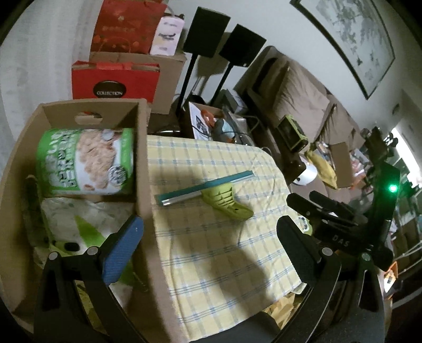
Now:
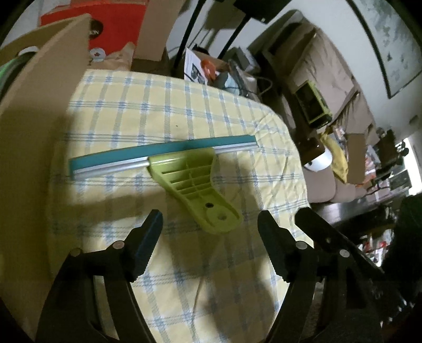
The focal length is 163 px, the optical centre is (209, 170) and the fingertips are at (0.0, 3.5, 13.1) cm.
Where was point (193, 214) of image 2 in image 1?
[230, 214]
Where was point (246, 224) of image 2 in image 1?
[255, 220]
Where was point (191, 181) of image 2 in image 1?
[224, 200]
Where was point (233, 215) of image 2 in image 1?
[250, 212]
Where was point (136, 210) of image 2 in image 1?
[200, 218]
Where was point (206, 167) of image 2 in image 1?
[229, 192]
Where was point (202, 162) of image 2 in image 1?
[227, 189]
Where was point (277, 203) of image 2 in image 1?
[271, 208]
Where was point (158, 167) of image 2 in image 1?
[206, 194]
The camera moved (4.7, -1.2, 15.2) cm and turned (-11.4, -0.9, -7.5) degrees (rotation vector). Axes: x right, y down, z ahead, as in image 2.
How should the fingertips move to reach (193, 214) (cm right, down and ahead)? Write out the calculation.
Same point in image 1: (230, 214)
Lens distortion: small
With the camera's turn undone = (230, 214) rotated by (11.4, 0.9, 7.5) degrees = (228, 183)
Disparity in x = 228 - 193 = 35 px
Pixels from centre = 228 - 209 = 19 px
Depth = (focal length * move right - pixels from centre * move ahead) / disparity = (163 * 4.7 - 19 * 15.2) / 35 = (766.1 - 288.8) / 35 = 477.3 / 35 = 13.6 cm
Right of the camera = (x - centre x) * depth / focal length = (193 - 209) * 13.6 / 163 = -1.3 cm
Down from the camera = (y - centre y) * depth / focal length = (214 - 170) * 13.6 / 163 = 3.7 cm
Offset = (right, down, depth) - fingertips = (-1.3, 3.7, 13.6) - (0.0, 3.5, 13.1) = (-1.3, 0.2, 0.5) cm
Between the fingers? yes
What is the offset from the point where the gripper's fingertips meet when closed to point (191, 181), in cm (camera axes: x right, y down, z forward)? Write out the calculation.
Same point in image 1: (224, 200)
Lens distortion: small
With the camera's turn undone = (224, 200) rotated by (11.4, 0.9, 7.5) degrees = (224, 169)
Disparity in x = 224 - 191 = 33 px
Pixels from centre = 224 - 209 = 15 px
Depth = (focal length * move right - pixels from centre * move ahead) / disparity = (163 * 4.7 - 15 * 15.2) / 33 = (766.1 - 228) / 33 = 538.1 / 33 = 16.3 cm
Right of the camera = (x - centre x) * depth / focal length = (191 - 209) * 16.3 / 163 = -1.8 cm
Down from the camera = (y - centre y) * depth / focal length = (181 - 170) * 16.3 / 163 = 1.1 cm
Offset = (right, down, depth) - fingertips = (-1.8, 1.1, 16.3) - (0.0, 3.5, 13.1) = (-1.8, -2.4, 3.2) cm
Between the fingers? no
